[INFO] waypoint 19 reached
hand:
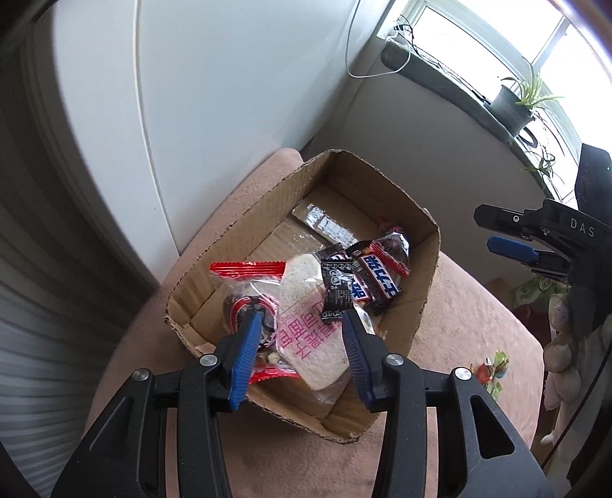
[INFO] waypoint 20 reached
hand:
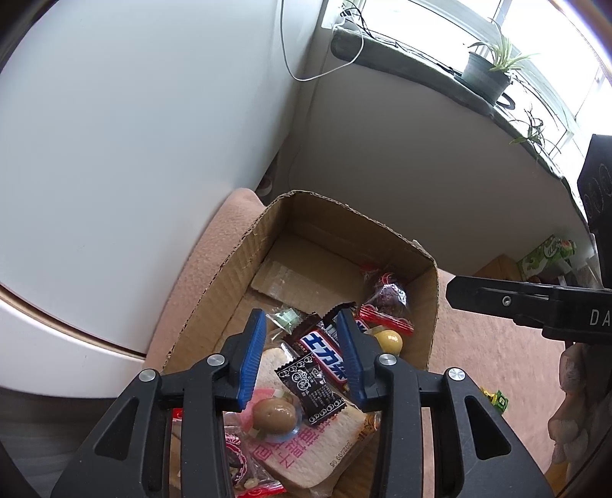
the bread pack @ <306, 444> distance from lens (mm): 123
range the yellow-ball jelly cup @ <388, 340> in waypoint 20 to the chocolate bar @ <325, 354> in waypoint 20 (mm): 53
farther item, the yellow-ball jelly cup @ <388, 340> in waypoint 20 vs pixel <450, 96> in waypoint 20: pixel <450, 96> in waypoint 20
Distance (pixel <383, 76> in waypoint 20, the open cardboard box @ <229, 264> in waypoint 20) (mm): 533
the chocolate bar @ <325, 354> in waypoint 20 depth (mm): 181
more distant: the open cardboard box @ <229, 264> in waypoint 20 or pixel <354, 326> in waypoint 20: open cardboard box @ <229, 264> in waypoint 20
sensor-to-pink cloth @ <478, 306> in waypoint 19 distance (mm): 307
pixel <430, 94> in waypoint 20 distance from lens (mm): 394
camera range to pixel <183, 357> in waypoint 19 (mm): 175
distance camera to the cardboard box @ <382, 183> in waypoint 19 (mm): 264
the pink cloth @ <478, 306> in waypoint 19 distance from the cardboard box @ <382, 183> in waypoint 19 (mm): 268
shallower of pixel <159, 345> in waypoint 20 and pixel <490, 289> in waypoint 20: pixel <490, 289> in waypoint 20
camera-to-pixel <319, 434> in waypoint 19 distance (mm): 121
